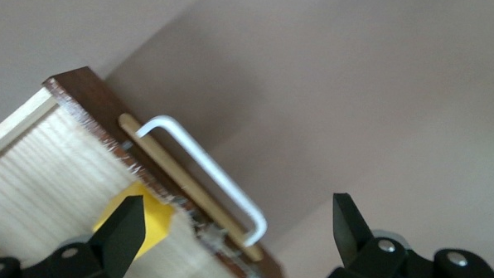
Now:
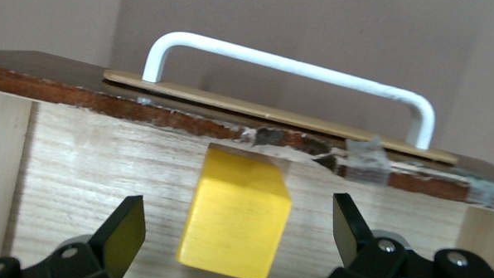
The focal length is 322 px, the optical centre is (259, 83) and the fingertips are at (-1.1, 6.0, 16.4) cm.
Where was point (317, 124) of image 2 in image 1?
[206, 203]
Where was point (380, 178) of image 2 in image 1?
[212, 251]
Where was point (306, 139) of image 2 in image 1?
[193, 212]
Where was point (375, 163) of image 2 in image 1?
[214, 243]
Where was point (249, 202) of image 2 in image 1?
[148, 222]
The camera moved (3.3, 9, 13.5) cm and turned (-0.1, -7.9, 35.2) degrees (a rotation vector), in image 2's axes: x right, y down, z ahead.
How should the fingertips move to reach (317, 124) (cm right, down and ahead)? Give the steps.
Same point in image 1: (206, 203)
Lens distortion: small
Corrected for the turn = (206, 203) rotated by (0.1, 7.9, -35.2) degrees = (327, 198)
Shift in y = 198 - 124 = 74 px
Pixels from centre = 198 - 83 = 115 px
Depth = (focal length * move down - pixels from centre * move ahead) / shift = (322 * 9 - 115 * 13.5) / 74 = (2898 - 1552.5) / 74 = 1345.5 / 74 = 18.2 cm
Right of the camera = (x - centre x) * depth / focal length = (317 - 259) * 18.2 / 322 = 3.3 cm
Down from the camera = (y - centre y) * depth / focal length = (124 - 83) * 18.2 / 322 = 2.3 cm
From the fingertips = (right, down, depth) - fingertips = (3.3, 2.3, 18.2) - (-1.1, 6.0, 16.4) = (4.4, -3.7, 1.8) cm
Is that point where the fingertips would close? no
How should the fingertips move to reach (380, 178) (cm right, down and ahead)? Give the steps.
Same point in image 1: (212, 251)
Lens distortion: small
Corrected for the turn = (212, 251) rotated by (0.1, 7.9, -35.2) degrees = (360, 235)
Shift in y = 235 - 178 = 57 px
Pixels from centre = 235 - 83 = 152 px
Depth = (focal length * move down - pixels from centre * move ahead) / shift = (322 * 9 - 152 * 13.5) / 57 = (2898 - 2052) / 57 = 846 / 57 = 14.8 cm
Right of the camera = (x - centre x) * depth / focal length = (380 - 259) * 14.8 / 322 = 5.6 cm
Down from the camera = (y - centre y) * depth / focal length = (178 - 83) * 14.8 / 322 = 4.4 cm
From the fingertips = (right, down, depth) - fingertips = (5.6, 4.4, 14.8) - (-1.1, 6.0, 16.4) = (6.7, -1.6, -1.6) cm
Is that point where the fingertips would close? no
